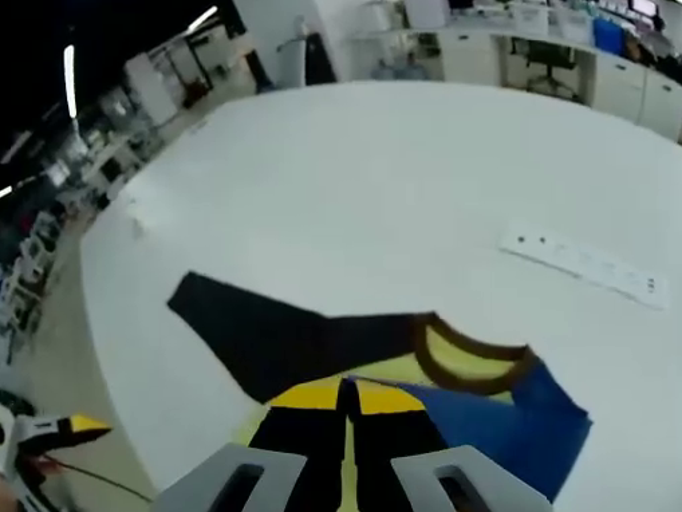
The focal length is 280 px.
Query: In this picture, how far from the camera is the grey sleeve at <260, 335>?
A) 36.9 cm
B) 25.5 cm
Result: A
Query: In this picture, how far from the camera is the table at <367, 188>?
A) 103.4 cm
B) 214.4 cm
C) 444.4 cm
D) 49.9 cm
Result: D
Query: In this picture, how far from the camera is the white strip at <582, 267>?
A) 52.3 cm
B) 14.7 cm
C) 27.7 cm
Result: C
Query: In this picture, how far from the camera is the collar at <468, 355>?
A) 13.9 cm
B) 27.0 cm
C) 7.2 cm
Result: B
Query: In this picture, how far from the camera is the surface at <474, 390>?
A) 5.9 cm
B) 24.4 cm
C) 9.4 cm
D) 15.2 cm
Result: B
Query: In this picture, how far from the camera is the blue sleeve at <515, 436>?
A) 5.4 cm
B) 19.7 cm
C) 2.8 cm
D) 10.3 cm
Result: B
